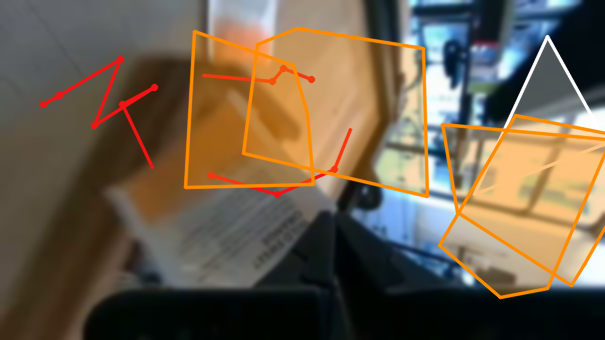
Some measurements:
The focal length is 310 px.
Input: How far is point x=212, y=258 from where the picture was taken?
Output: 13.3 centimetres
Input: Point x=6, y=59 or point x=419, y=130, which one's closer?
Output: point x=6, y=59
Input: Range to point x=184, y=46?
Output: 18.1 centimetres
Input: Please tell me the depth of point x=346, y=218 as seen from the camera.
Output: 9.8 centimetres
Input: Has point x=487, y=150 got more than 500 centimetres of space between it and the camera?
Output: no
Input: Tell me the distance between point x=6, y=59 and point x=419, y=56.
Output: 378.8 centimetres
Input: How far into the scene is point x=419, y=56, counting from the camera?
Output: 342.4 centimetres
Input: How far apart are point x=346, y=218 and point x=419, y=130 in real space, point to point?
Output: 395.0 centimetres
